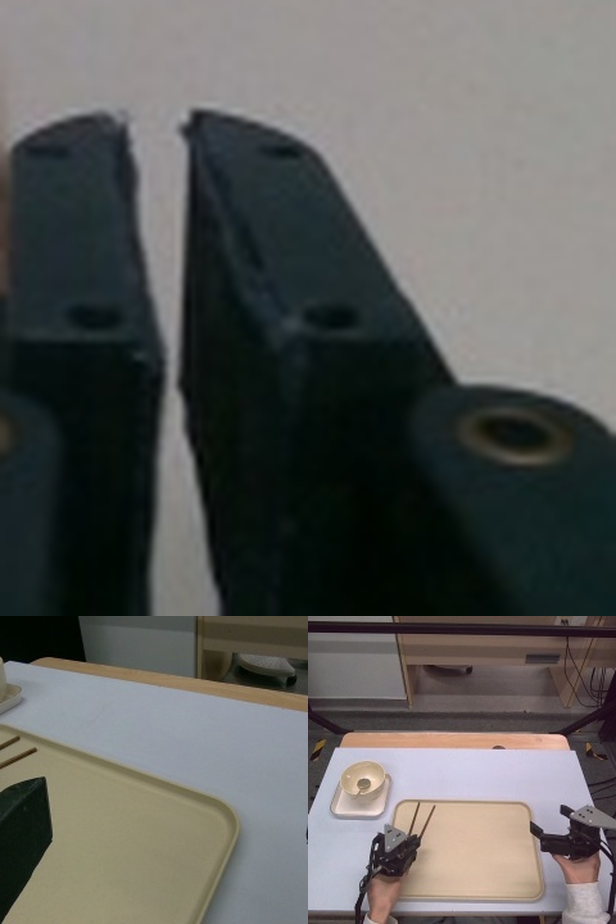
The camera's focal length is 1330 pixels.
- pixel 94,448 z-depth (inches): 3.0
- viewer distance to pixel 460,436 (inches): 2.9
- closer to camera (pixel 576,179 vs pixel 362,356): pixel 362,356
- pixel 472,442 distance to camera (inches): 2.9
- distance pixel 295,197 to pixel 362,356 (inches): 0.7
- pixel 301,63 depth (from camera) (inches): 7.1
- pixel 295,197 depth value (inches): 3.6
